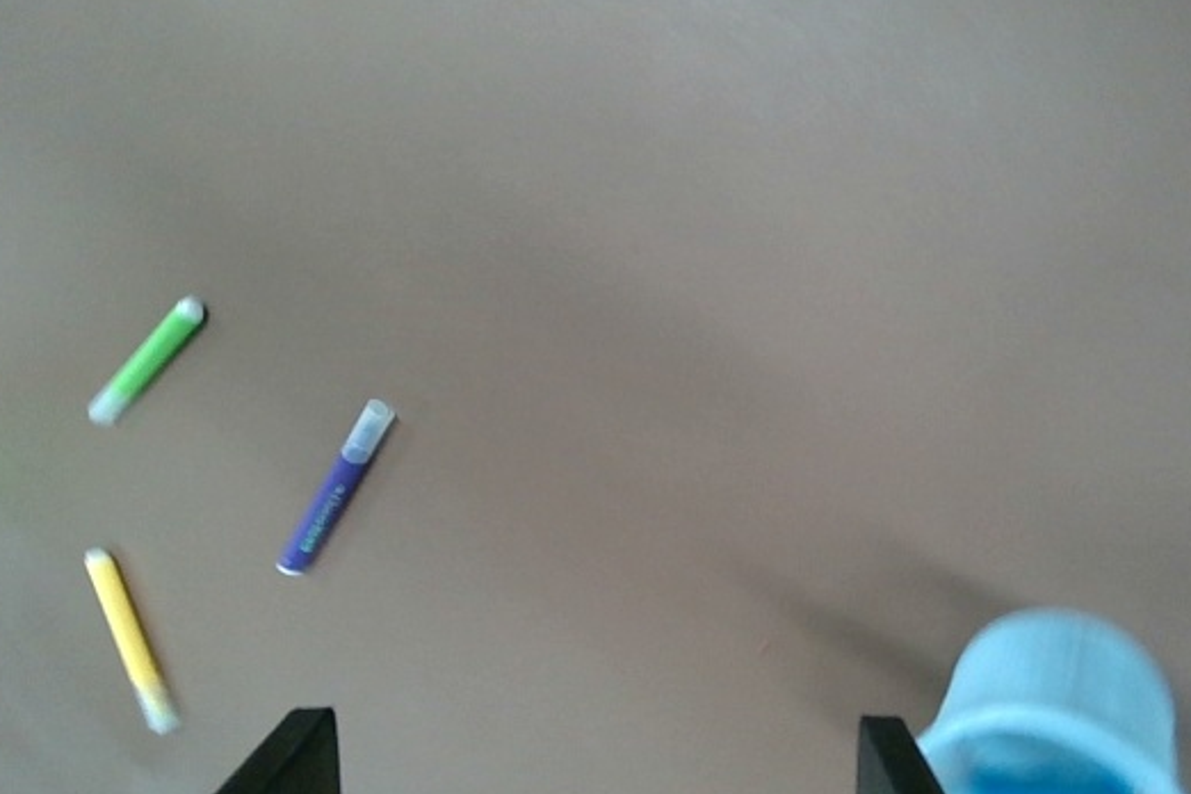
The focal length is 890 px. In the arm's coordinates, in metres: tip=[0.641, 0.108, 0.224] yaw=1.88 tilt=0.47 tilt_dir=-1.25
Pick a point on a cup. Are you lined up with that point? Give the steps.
Cup: at (1064, 713)
Where the gripper would land: (882, 495)
Gap right in the picture ≈ 0.074 m
Gap up in the picture ≈ -0.042 m
Picture right, in the arm's axes = (cos(yaw), sin(yaw)) = (cos(1.88), sin(1.88)) = (-0.304, 0.953)
Picture up, in the arm's axes = (-sin(yaw), cos(yaw)) = (-0.953, -0.304)
Move = gap right × picture right + gap up × picture up = 0.074 × (-0.304, 0.953) + (-0.042) × (-0.953, -0.304) = (0.018, 0.083) m
New position = tip + move = (0.641, 0.108) + (0.018, 0.083) = (0.659, 0.191) m
Distance to move = √(0.018² + 0.083²) = 0.085 m
Lined up (within 0.02 m)? 0.085 ≥ 0.02, so no
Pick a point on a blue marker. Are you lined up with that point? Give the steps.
Blue marker: at (329, 507)
Where the gripper would land: (882, 495)
Gap right in the picture ≈ -0.311 m
Gap up in the picture ≈ -0.032 m
Picture right, in the arm's axes = (cos(yaw), sin(yaw)) = (cos(1.88), sin(1.88)) = (-0.304, 0.953)
Picture up, in the arm's axes = (-sin(yaw), cos(yaw)) = (-0.953, -0.304)
Move = gap right × picture right + gap up × picture up = -0.311 × (-0.304, 0.953) + (-0.032) × (-0.953, -0.304) = (0.125, -0.287) m
New position = tip + move = (0.641, 0.108) + (0.125, -0.287) = (0.766, -0.179) m
Distance to move = √(0.125² + (-0.287)²) = 0.313 m
Lined up (within 0.02 m)? 0.313 ≥ 0.02, so no
